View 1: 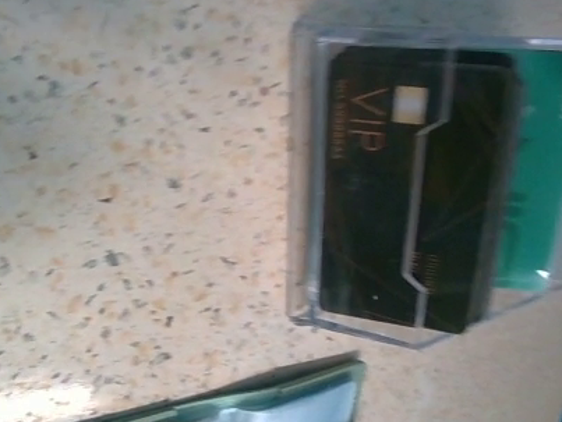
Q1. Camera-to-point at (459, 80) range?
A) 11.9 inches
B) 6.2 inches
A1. B) 6.2 inches

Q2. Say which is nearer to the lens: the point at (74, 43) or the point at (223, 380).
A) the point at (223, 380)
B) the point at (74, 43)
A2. B) the point at (74, 43)

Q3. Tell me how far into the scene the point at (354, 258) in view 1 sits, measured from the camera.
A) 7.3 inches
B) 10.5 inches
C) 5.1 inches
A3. A) 7.3 inches

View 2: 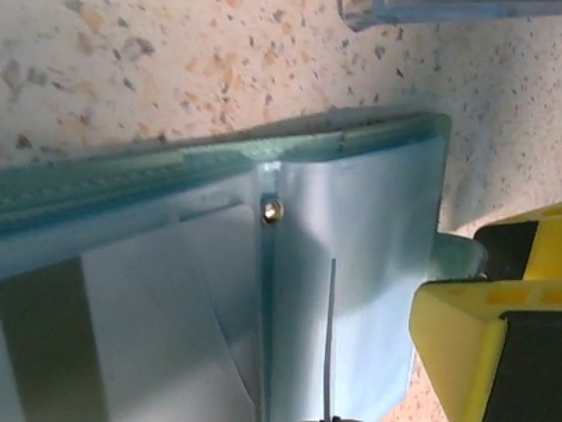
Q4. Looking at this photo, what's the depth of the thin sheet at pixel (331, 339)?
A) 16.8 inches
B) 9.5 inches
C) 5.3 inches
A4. C) 5.3 inches

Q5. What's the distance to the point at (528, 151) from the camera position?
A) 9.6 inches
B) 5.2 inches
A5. A) 9.6 inches

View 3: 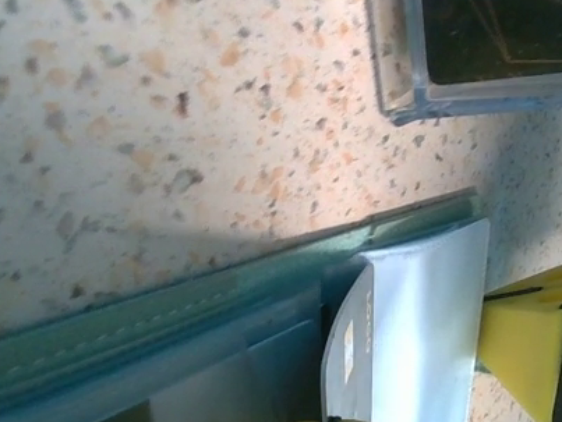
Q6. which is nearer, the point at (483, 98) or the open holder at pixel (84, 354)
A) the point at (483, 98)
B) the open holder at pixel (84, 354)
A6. B) the open holder at pixel (84, 354)

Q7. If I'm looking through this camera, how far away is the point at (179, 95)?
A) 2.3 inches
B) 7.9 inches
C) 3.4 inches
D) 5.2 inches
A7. C) 3.4 inches

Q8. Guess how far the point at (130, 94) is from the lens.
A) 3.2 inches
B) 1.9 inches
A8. A) 3.2 inches

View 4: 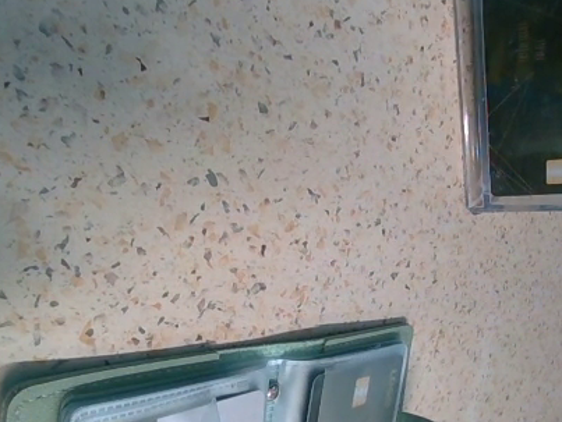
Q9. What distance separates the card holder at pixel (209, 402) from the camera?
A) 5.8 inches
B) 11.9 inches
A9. A) 5.8 inches

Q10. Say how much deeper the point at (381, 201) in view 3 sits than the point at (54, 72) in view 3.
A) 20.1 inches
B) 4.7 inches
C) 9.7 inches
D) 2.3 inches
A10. D) 2.3 inches

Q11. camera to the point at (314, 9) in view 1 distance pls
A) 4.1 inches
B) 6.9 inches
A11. B) 6.9 inches

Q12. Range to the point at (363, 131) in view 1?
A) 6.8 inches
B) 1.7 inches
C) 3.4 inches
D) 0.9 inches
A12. A) 6.8 inches

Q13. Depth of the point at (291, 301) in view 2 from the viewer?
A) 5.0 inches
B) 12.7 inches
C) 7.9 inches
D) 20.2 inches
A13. A) 5.0 inches

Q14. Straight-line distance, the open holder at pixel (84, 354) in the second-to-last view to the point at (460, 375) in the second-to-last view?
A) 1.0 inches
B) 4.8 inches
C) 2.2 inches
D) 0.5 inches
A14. B) 4.8 inches

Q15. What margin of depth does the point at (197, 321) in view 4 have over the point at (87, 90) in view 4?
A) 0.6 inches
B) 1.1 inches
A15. B) 1.1 inches

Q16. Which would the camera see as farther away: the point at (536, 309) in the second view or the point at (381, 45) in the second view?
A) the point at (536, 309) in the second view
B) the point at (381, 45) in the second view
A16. B) the point at (381, 45) in the second view

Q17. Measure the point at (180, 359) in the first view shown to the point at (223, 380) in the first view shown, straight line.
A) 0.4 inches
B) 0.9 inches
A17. B) 0.9 inches

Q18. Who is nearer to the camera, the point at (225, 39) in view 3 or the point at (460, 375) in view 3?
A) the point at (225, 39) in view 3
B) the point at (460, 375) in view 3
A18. A) the point at (225, 39) in view 3

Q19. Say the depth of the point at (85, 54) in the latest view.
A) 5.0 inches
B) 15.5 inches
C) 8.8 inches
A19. A) 5.0 inches

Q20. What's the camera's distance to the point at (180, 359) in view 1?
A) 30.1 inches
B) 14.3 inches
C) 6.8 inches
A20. C) 6.8 inches

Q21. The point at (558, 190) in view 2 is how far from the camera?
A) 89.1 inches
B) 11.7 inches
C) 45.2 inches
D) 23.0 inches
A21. B) 11.7 inches

